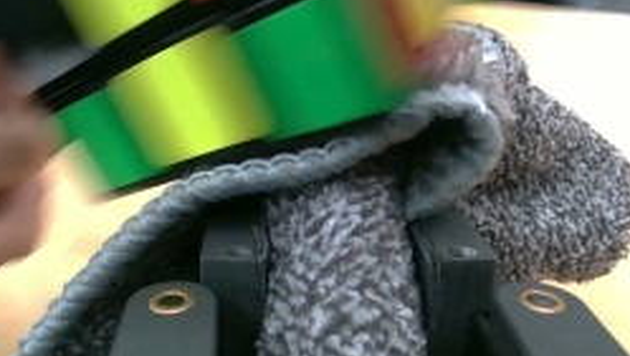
estimated depth of pixel (302,215) (cm):
8.0
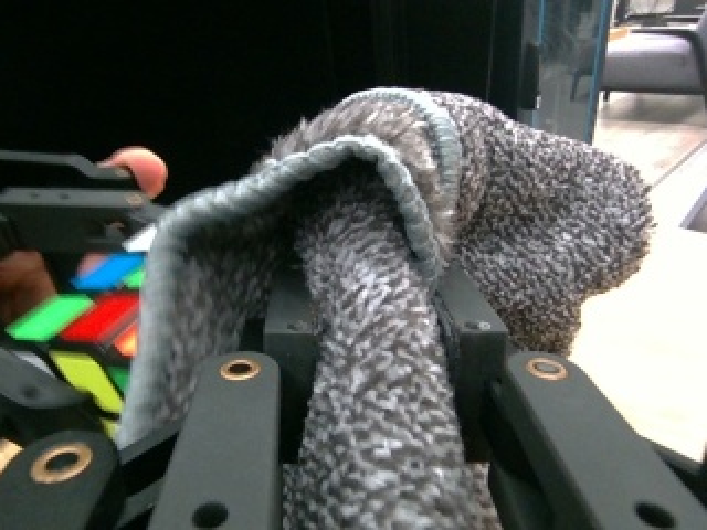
estimated depth of pixel (504,268) (cm):
11.9
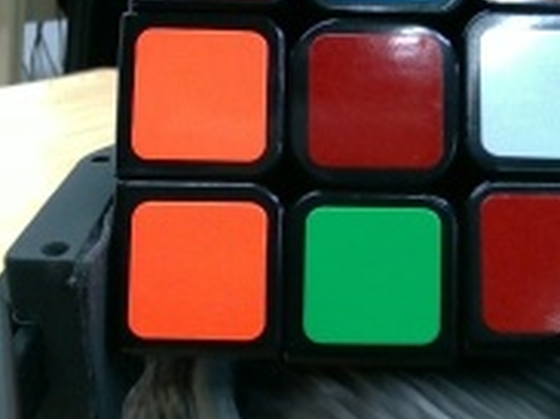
estimated depth of the puzzle cube at pixel (374,111) (cm):
8.2
